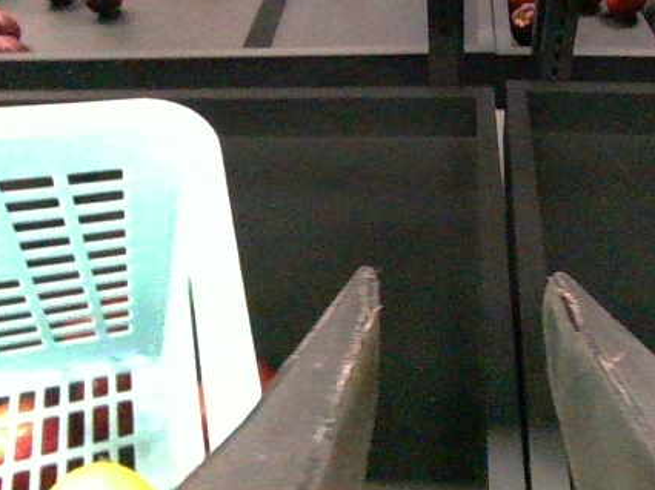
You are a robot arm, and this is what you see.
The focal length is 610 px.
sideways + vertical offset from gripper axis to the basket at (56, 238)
left by 0.216 m and down by 0.151 m

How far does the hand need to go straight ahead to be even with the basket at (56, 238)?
0.207 m

